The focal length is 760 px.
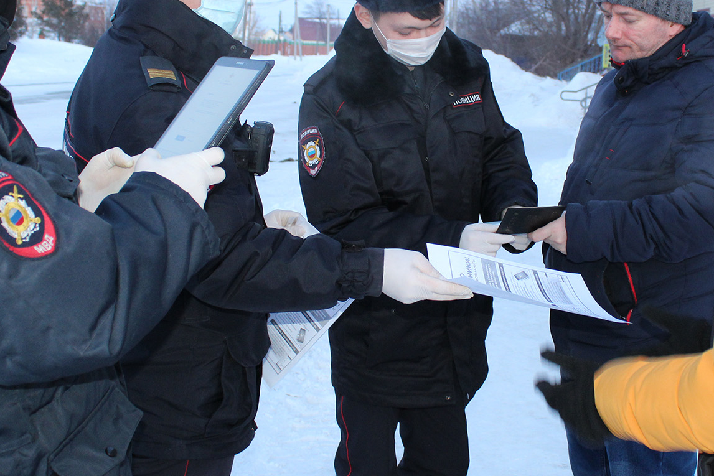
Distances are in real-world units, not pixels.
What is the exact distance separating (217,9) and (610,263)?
4.51ft

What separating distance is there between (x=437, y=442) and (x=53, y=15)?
5543cm

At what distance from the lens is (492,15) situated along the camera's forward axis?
43911mm

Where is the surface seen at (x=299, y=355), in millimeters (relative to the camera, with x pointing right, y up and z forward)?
(-158, -332, 2214)

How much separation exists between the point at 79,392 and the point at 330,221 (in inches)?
50.3

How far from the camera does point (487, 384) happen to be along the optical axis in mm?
4038

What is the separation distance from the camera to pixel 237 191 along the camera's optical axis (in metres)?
1.81

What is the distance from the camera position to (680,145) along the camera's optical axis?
216 centimetres

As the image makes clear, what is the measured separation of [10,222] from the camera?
1096mm

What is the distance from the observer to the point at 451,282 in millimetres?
1969

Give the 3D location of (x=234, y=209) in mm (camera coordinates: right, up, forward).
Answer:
(-277, 67, 1791)

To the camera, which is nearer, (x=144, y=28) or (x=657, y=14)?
(x=144, y=28)

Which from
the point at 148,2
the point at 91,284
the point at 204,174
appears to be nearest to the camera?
the point at 91,284

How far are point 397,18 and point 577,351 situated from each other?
4.07 ft

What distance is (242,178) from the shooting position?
187 cm

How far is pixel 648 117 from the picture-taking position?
2.23 m

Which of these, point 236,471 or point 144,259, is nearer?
point 144,259

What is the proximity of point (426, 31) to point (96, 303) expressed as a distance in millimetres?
1726

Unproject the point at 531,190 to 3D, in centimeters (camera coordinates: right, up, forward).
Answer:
(64, 17, 273)

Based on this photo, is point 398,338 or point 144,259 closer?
point 144,259

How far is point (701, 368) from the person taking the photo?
1226 mm

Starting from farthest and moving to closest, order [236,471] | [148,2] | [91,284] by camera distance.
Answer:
[236,471] → [148,2] → [91,284]

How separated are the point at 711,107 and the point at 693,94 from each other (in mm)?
69
